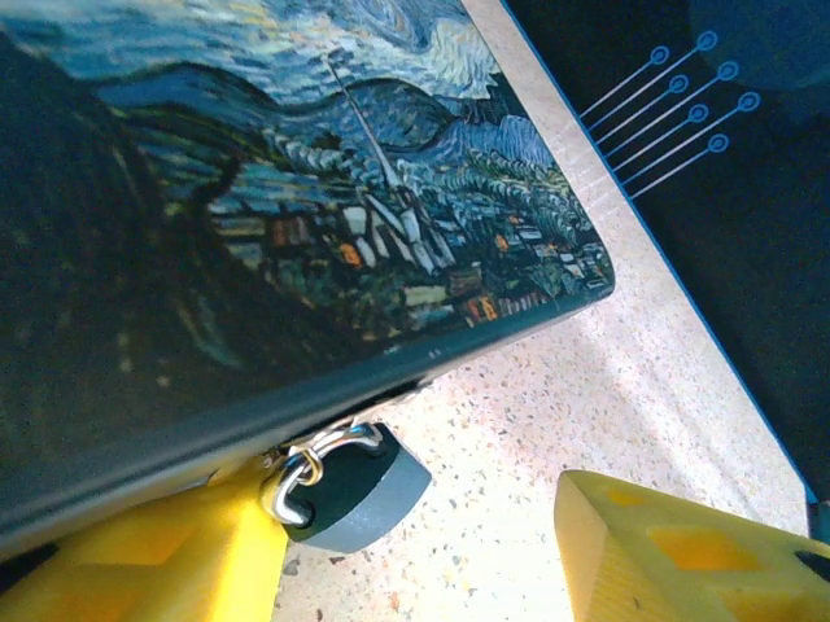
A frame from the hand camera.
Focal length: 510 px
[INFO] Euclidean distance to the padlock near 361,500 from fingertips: 14 mm
